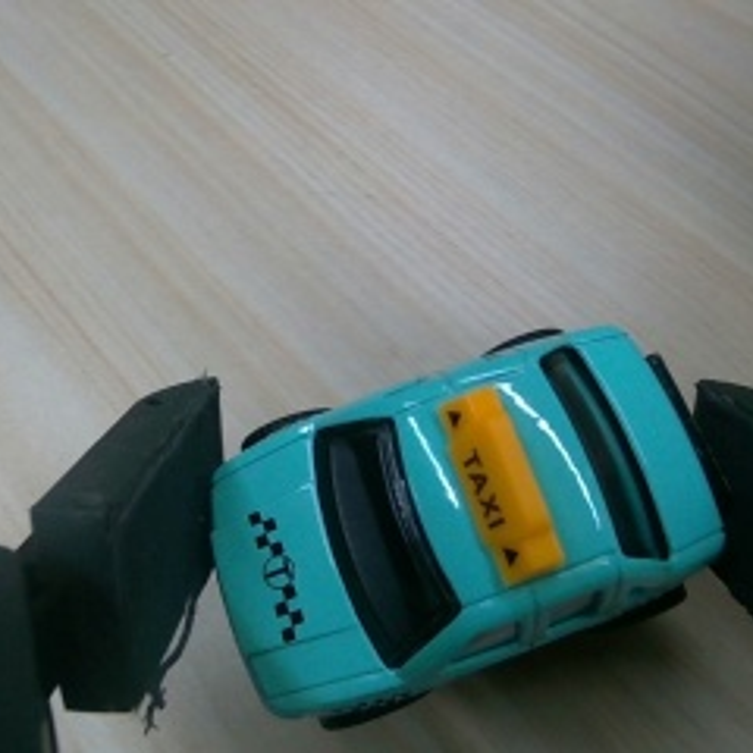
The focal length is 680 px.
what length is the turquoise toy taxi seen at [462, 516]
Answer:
5 centimetres
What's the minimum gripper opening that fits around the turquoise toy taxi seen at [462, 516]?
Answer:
3 centimetres
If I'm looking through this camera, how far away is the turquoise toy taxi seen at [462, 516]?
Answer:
7 centimetres
